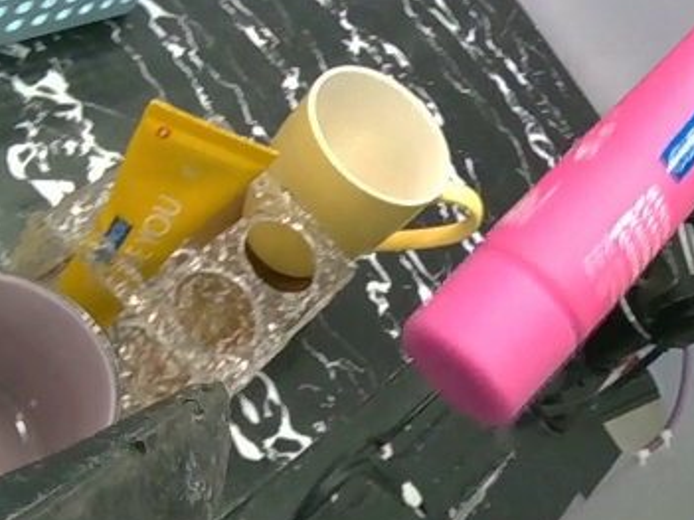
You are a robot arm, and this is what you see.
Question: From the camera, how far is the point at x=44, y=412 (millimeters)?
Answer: 348 mm

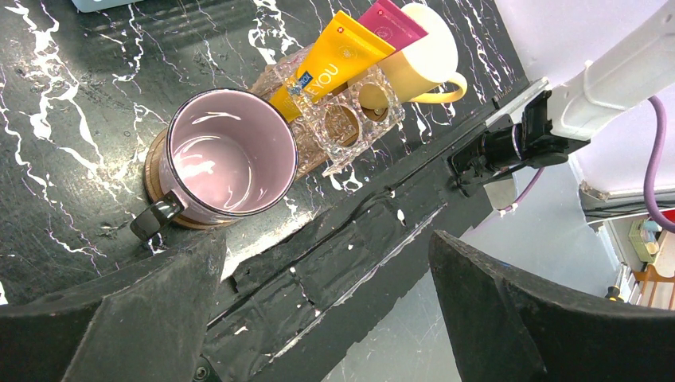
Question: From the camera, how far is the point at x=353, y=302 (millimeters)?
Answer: 395 mm

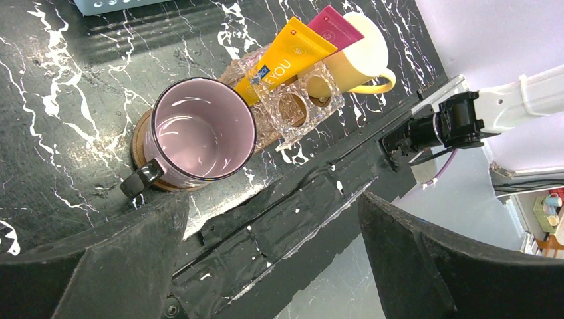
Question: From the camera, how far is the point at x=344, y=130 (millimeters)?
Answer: 482 mm

